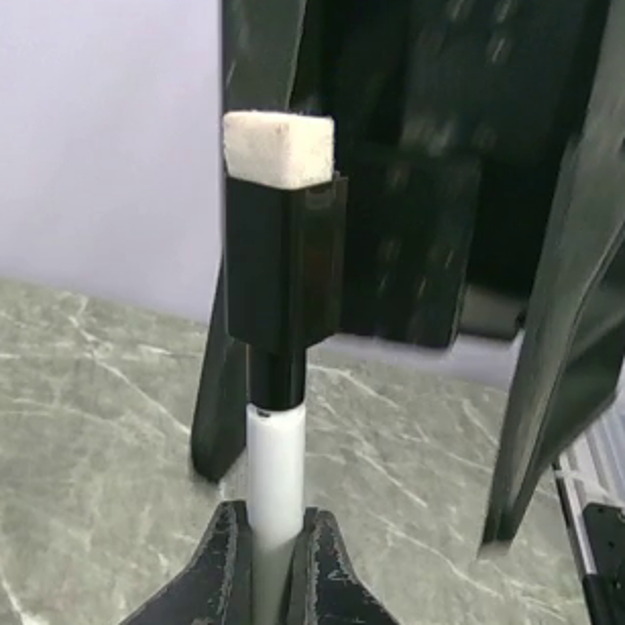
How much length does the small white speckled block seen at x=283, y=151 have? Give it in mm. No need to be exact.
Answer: About 14 millimeters
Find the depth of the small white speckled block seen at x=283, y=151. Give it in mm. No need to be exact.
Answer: About 98 millimeters
